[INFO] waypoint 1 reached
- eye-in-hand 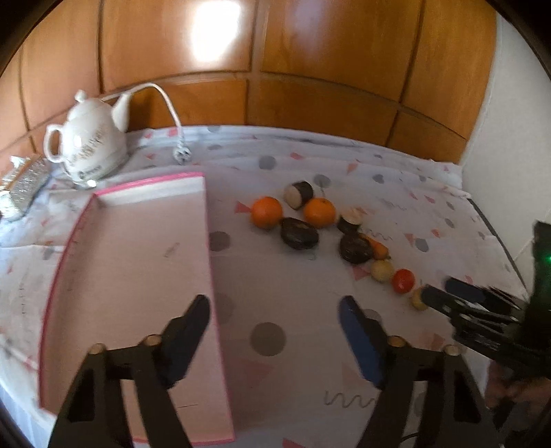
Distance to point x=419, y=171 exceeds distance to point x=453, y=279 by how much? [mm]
305
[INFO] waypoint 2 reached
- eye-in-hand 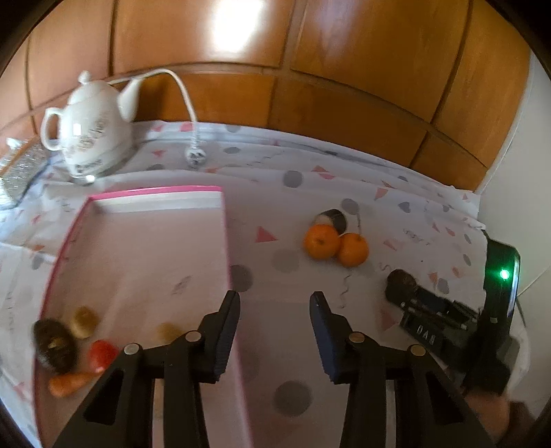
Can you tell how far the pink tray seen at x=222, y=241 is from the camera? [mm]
212
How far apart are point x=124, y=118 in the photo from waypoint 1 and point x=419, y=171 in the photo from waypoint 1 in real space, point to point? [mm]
739
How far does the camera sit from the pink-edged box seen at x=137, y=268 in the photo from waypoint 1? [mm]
189
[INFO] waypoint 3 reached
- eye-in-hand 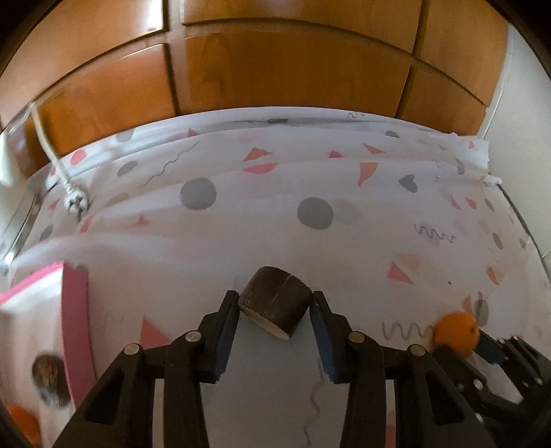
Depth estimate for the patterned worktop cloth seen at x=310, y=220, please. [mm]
172
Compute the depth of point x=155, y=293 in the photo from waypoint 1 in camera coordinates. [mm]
176
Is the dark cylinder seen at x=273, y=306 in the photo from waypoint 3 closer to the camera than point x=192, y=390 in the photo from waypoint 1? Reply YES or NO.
YES
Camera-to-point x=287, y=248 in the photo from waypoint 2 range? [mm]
236
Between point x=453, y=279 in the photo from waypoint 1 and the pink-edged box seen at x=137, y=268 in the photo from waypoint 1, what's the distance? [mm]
351
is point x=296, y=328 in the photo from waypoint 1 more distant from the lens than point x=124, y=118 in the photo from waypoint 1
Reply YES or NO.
NO
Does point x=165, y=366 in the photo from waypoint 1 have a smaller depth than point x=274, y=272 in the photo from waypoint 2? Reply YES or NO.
YES
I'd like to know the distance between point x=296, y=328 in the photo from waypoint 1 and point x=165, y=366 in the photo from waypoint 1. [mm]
131
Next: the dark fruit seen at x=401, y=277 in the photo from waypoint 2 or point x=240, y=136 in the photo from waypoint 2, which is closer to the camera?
dark fruit seen at x=401, y=277 in the photo from waypoint 2
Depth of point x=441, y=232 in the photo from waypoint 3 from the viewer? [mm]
178
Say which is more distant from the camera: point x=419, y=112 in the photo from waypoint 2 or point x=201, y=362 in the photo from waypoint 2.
point x=419, y=112 in the photo from waypoint 2
